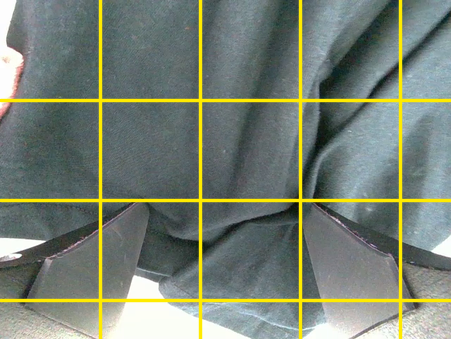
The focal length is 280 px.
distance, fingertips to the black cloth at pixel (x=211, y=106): 6 centimetres
